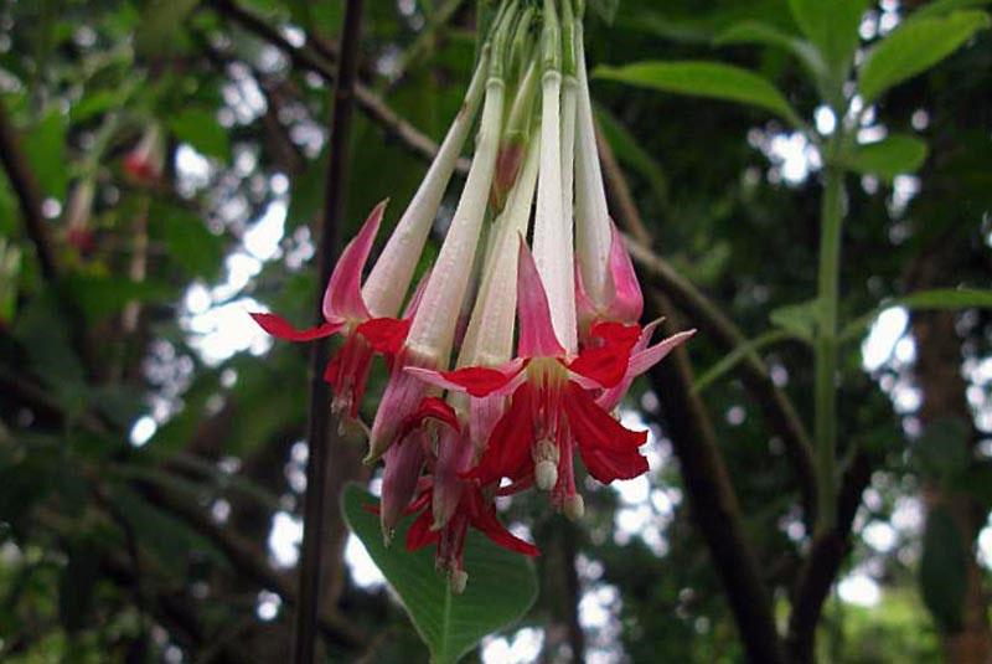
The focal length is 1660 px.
### Work out how long the elongated floral tube at (443, 283) is.
67 mm.

### How far does the green stem at (827, 345) lie from the point of view of this shot?
364 mm.

### how far is it the green stem at (827, 345) to the hanging flower at (553, 403)
128 mm.

